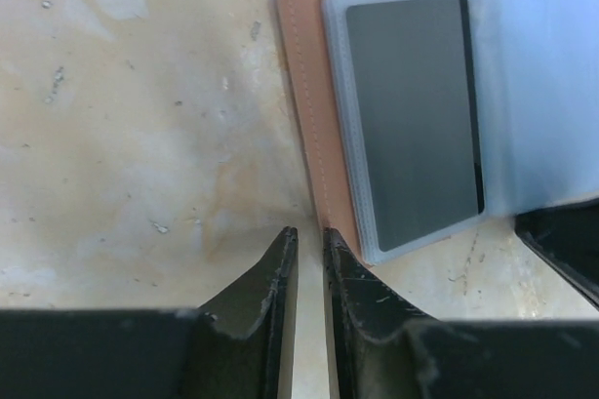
real length of the grey rectangle? Write numbers in words. Nine centimetres
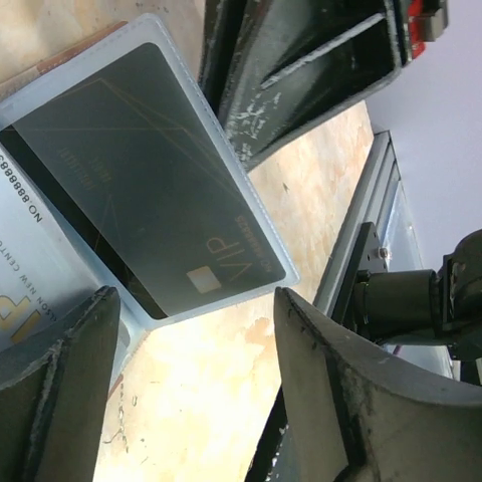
real length of the black card? Write numbers in words. Eight centimetres
